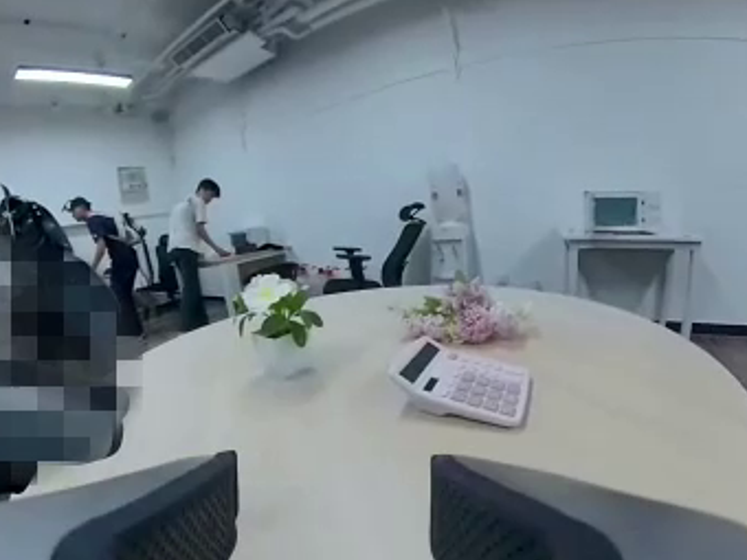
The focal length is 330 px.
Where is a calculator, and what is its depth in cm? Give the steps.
Position in the image: (464, 381)
Edge pixels: (394, 364), (529, 406)
Size in pixels = √((529 - 394)² + (406 - 364)²) = 141 px
Actual size ≈ 16.2 cm
Depth = focal length × actual size / size in pixels = 330 × 16.2 / 141 = 37.9 cm
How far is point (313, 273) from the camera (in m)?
3.680
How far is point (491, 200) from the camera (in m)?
2.645
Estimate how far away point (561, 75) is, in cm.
206.3
